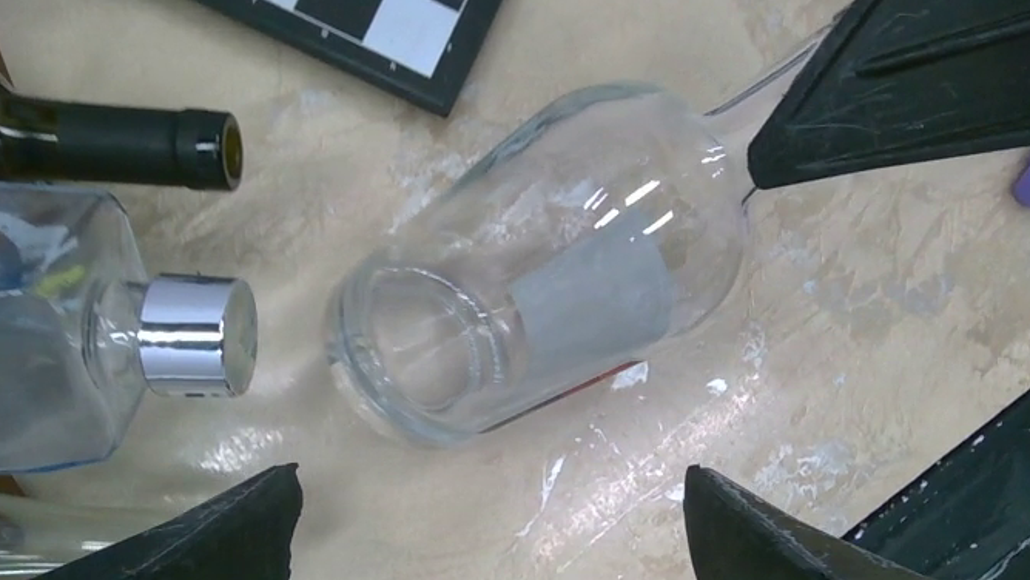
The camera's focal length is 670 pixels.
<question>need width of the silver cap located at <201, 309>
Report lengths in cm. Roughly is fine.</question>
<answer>3</answer>
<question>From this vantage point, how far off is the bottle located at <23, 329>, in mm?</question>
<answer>155</answer>
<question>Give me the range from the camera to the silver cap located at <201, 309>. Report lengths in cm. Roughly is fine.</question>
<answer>17</answer>
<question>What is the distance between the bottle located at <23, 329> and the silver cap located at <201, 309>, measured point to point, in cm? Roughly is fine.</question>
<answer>4</answer>
